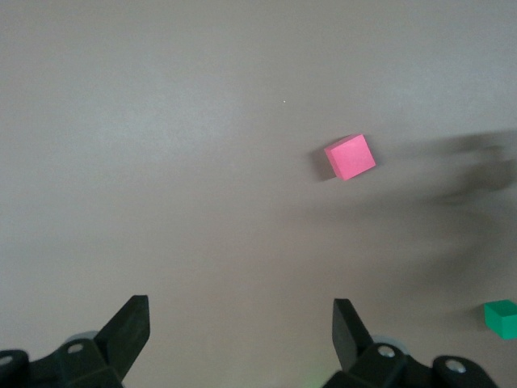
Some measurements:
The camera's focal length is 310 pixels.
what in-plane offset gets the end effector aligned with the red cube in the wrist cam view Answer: Right: 161 millimeters; up: 100 millimeters
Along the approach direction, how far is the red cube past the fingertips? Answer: 373 millimeters
